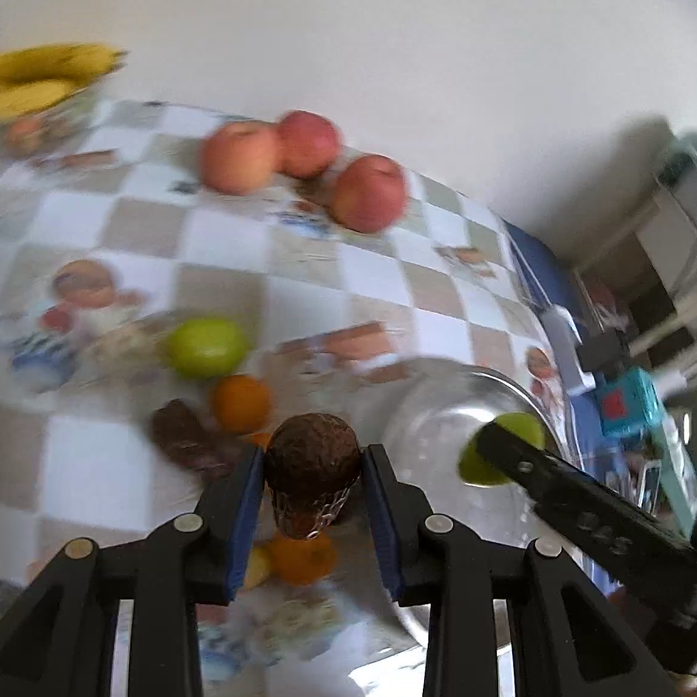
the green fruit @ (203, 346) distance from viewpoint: 20.3 centimeters
